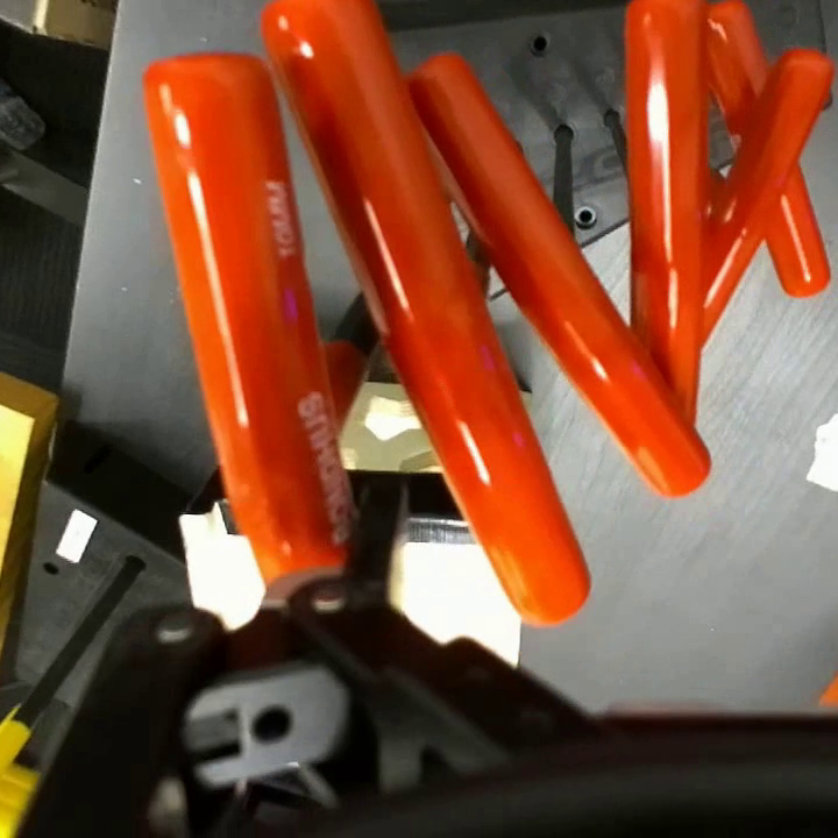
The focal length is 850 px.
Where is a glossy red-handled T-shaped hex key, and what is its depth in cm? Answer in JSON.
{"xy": [421, 289], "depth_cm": 14.1}
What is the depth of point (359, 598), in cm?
11.7
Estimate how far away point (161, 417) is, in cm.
50.2
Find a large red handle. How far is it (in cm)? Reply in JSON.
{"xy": [210, 91], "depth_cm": 12.1}
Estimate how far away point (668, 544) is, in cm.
51.0
